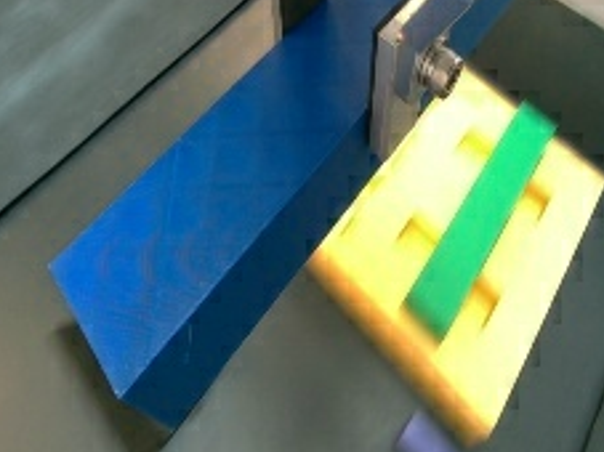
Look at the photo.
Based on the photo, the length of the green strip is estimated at 21cm.
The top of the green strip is 8cm above the table.
